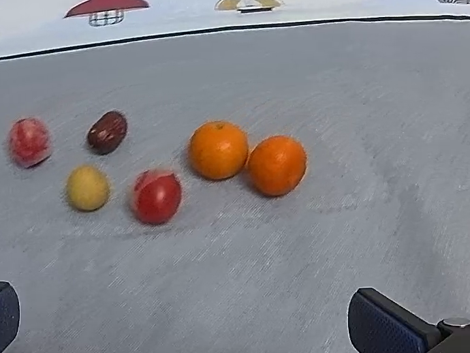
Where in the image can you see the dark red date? [107, 131]
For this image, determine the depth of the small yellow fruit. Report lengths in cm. 30.5
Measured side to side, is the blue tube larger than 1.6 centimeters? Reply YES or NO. can't see any blue tube
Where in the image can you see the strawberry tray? no strawberry tray in this image
